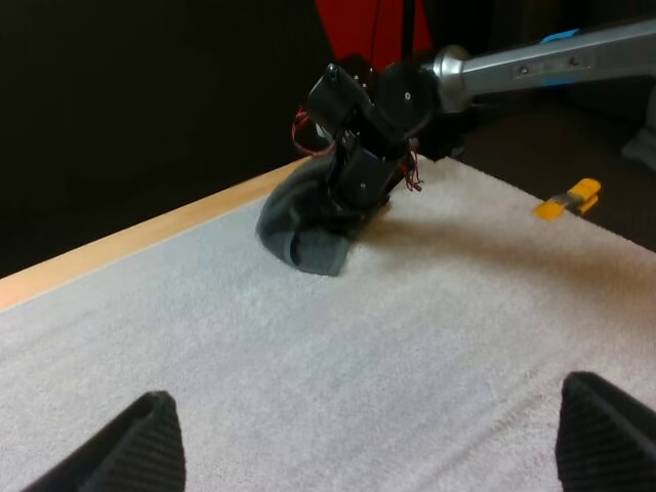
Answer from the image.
Operator: The surface at (358,273) and the surface at (385,345): which one is nearer to the camera?
Robot: the surface at (385,345)
Operator: Compared with the surface at (253,451), is the surface at (420,296) farther from the camera? True or false?
Robot: True
Operator: Could you estimate how far the surface at (417,431) is from the camera?
Robot: Somewhere near 46.7 cm.
Operator: In three-dimensional space, how far apart are the surface at (24,429) and the surface at (358,273)?
Robot: About 32.2 cm.
Operator: Say how far the surface at (420,296) is from the surface at (417,431).
Robot: approx 15.5 cm
Operator: Depth of the surface at (139,339) from the viewer?
Robot: Close to 57.2 cm.
